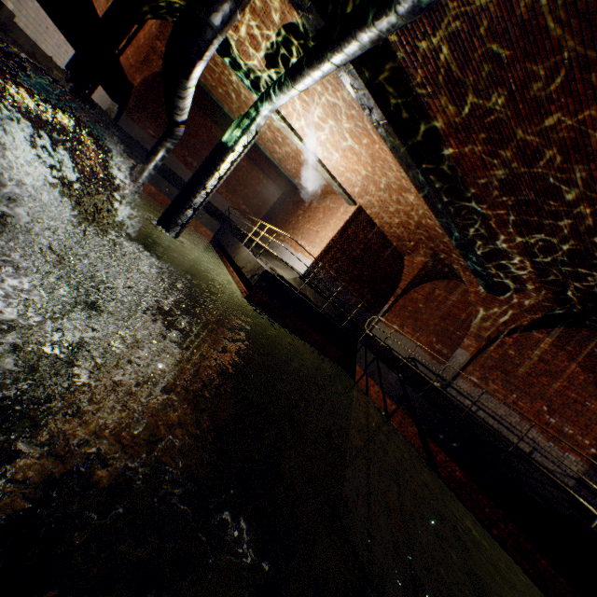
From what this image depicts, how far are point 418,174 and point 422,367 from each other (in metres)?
7.70

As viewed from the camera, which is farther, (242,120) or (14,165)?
(242,120)

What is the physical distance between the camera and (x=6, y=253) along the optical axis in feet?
14.5

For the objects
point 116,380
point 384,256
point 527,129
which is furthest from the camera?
point 384,256

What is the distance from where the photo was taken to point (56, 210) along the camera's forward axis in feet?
17.3

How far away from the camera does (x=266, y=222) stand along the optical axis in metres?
20.0

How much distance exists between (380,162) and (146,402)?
32.1ft

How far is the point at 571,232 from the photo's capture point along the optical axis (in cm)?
627

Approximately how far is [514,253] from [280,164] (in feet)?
38.2

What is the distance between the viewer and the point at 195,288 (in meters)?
14.6

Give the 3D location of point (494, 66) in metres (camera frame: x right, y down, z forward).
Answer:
(2.99, -3.53, 4.55)

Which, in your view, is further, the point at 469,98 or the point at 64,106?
the point at 469,98

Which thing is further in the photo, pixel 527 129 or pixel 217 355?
pixel 217 355

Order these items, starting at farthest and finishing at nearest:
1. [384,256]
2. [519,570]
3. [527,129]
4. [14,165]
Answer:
[384,256] > [519,570] > [527,129] > [14,165]

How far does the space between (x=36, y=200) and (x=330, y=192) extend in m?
12.6

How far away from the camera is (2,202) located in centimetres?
373

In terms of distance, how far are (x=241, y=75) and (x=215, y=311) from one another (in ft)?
25.7

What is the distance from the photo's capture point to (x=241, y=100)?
1270 centimetres

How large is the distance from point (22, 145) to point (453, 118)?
22.4ft

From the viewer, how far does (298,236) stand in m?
15.0

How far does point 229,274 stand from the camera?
11.9 m

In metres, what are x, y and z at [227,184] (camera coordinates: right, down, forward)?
(-4.68, -7.49, 19.58)

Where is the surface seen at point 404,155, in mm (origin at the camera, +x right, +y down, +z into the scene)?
(2540, -3435, 7160)
